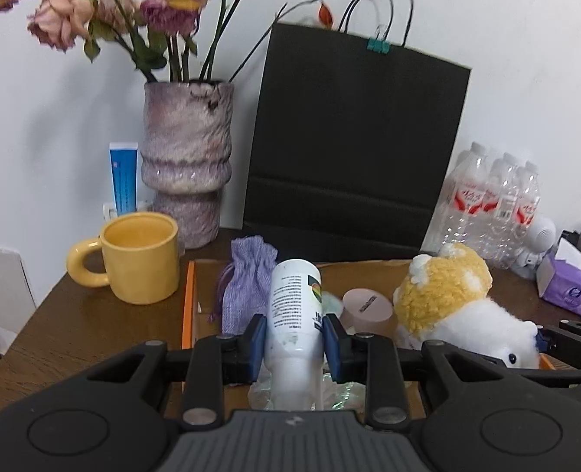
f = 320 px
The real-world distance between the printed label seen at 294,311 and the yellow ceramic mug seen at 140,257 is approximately 238 mm.
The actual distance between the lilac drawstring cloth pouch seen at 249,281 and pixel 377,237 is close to 214 mm.
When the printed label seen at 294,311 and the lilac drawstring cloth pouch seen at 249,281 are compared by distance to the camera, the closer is the printed label.
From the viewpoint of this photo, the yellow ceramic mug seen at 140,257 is 320 mm away.
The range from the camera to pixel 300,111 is 367 mm.
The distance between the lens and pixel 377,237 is 436 mm.
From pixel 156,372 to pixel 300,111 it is 347 mm.
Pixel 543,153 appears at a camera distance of 495 mm.
